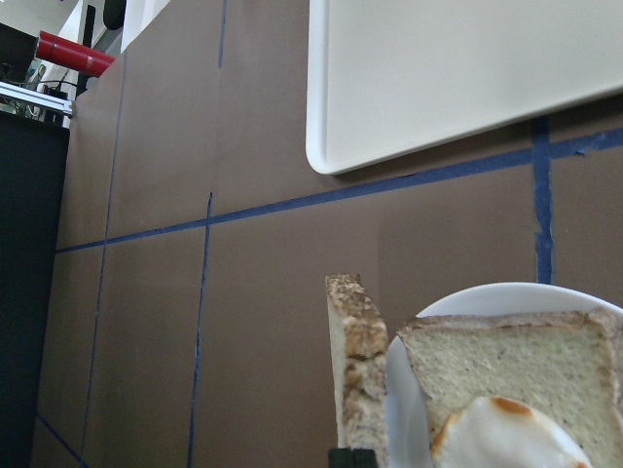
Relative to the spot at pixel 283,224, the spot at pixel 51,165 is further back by 73 cm.
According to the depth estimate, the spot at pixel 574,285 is 24 cm from the camera.
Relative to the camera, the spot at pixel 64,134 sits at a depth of 121 cm.
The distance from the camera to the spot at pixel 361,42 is 39 cm.
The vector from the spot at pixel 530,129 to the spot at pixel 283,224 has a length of 24 cm.
